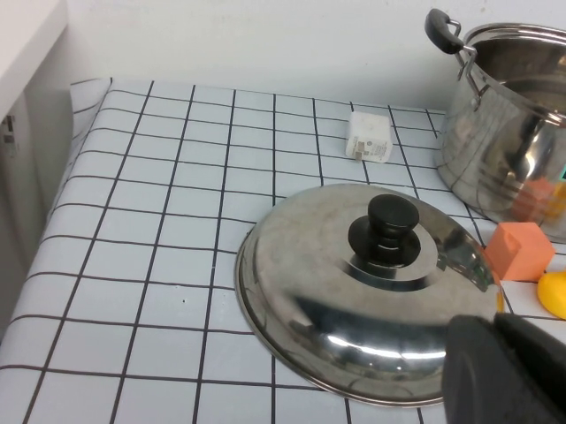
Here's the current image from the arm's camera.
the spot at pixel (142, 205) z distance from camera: 45.9 cm.
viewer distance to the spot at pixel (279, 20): 62.6 cm.
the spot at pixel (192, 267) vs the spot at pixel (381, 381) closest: The spot at pixel (381, 381).
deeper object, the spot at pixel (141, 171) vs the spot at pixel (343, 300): The spot at pixel (141, 171).
